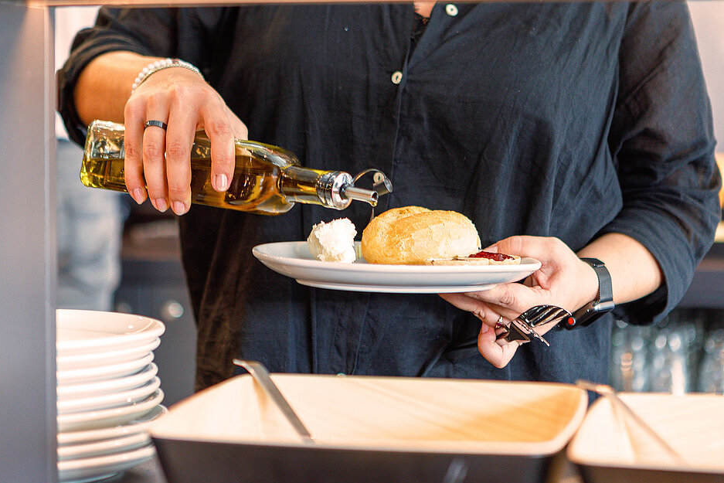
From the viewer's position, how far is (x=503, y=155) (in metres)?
1.04

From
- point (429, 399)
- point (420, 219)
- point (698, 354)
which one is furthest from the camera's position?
point (698, 354)

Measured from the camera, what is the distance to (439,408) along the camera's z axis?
54cm

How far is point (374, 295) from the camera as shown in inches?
42.0

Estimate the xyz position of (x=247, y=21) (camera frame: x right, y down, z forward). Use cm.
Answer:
(-16, -32, 111)

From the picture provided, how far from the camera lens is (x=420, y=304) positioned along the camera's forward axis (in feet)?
3.50

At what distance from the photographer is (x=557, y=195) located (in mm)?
1101

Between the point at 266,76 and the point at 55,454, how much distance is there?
2.03ft

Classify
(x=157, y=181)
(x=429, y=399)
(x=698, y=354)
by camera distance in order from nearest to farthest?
(x=429, y=399) < (x=157, y=181) < (x=698, y=354)

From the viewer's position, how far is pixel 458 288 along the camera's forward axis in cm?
74

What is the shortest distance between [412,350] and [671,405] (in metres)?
0.57

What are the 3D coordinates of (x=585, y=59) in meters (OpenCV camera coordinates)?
(0.30, -0.25, 1.07)

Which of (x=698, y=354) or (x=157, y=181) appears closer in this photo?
(x=157, y=181)

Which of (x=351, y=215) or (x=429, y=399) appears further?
(x=351, y=215)

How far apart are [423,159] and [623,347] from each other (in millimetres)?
1645

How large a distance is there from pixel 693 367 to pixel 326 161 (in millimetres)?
1876

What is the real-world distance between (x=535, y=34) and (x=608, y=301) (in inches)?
14.5

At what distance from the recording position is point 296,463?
39cm

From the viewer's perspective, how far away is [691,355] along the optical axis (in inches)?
99.7

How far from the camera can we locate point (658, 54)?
110 centimetres

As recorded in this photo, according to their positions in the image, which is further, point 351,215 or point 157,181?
point 351,215

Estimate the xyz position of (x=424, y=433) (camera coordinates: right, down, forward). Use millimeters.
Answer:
(42, 130, 540)

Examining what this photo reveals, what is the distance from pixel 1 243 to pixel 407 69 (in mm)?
619
